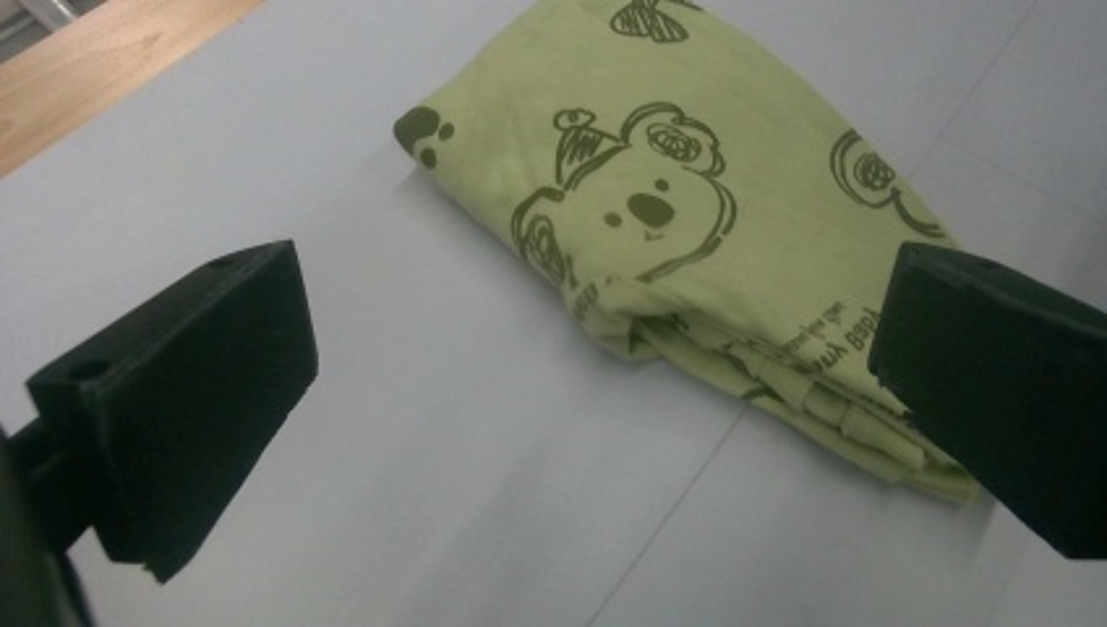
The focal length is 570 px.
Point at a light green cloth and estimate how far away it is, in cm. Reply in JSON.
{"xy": [635, 147], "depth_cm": 20.4}
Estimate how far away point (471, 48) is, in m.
0.272
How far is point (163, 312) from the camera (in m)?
0.066
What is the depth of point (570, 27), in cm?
23.0
